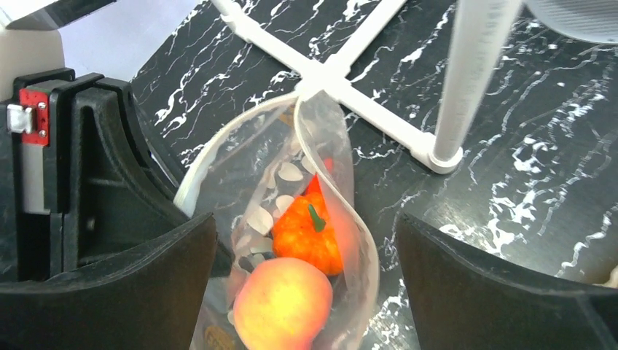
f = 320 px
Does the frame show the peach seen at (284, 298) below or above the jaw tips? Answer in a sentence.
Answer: The peach seen at (284, 298) appears below the jaw tips in the frame.
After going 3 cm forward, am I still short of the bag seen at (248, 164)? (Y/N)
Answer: Y
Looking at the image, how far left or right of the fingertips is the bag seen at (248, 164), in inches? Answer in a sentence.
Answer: The lateral offset of the bag seen at (248, 164) from the gripper fingertips is 1.4 in to the left.
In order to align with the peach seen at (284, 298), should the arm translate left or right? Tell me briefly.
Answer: The peach seen at (284, 298) lies to the gripper's left.
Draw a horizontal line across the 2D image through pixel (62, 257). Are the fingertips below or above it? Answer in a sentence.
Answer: The fingertips appear above pixel (62, 257) in the 2D image.
